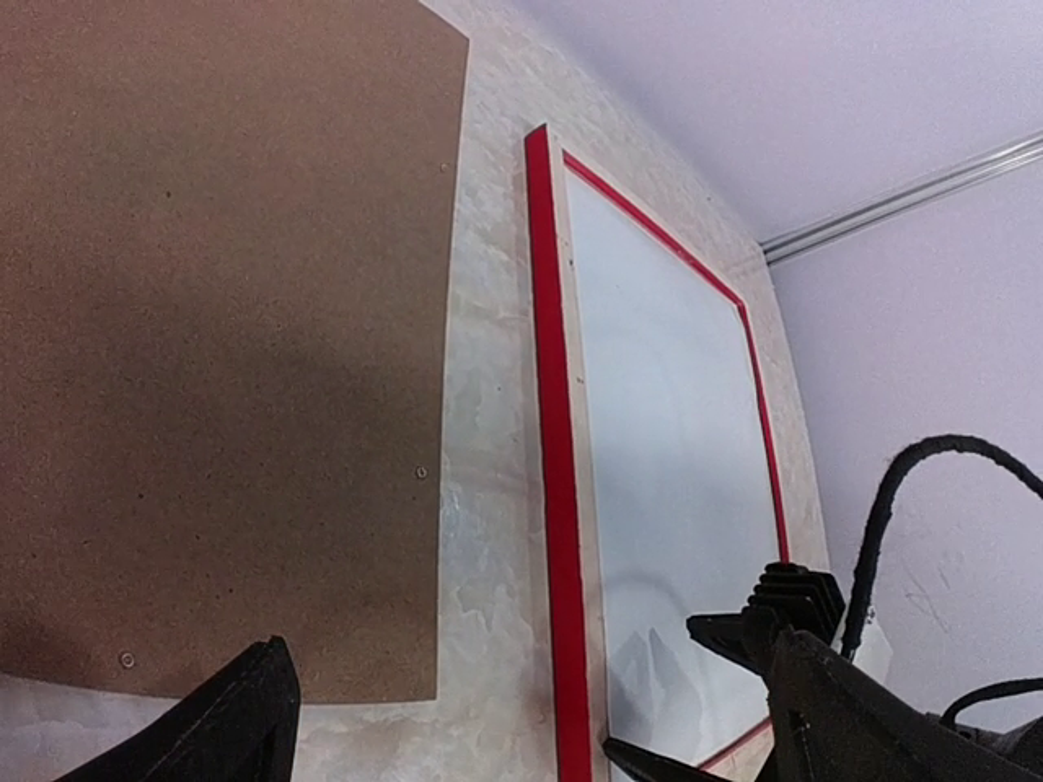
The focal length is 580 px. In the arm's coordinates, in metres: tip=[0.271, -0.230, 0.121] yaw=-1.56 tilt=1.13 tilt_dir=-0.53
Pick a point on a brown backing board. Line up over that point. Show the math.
Brown backing board: at (230, 171)
Where the gripper would land: (277, 651)
Error right in the picture ≈ -0.052 m
Error up in the picture ≈ 0.172 m
Picture right, in the arm's axes = (cos(yaw), sin(yaw)) = (cos(-1.56), sin(-1.56)) = (0.011, -1.000)
Picture up, in the arm's axes = (-sin(yaw), cos(yaw)) = (1.000, 0.011)
Move = error right × picture right + error up × picture up = -0.052 × (0.011, -1.000) + 0.172 × (1.000, 0.011) = (0.171, 0.054) m
New position = tip + move = (0.271, -0.230) + (0.171, 0.054) = (0.442, -0.176) m
Distance to move = √(0.171² + 0.054²) = 0.179 m
Lined up before the move (within 0.02 m)? 0.179 ≥ 0.02, so no
